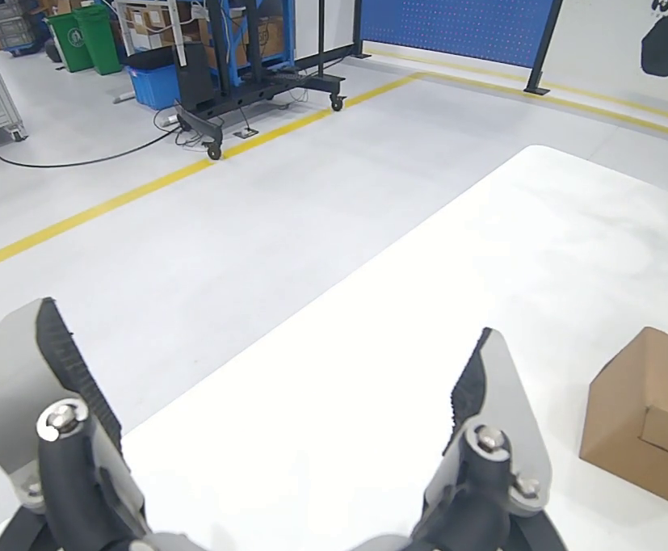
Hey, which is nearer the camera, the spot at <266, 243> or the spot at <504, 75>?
The spot at <266, 243>.
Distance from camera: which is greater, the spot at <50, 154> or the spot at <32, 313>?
The spot at <50, 154>.
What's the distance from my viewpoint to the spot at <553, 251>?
About 0.51 meters.
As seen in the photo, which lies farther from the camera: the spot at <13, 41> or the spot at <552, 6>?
The spot at <13, 41>.
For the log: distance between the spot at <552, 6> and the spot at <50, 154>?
About 3.33 meters.
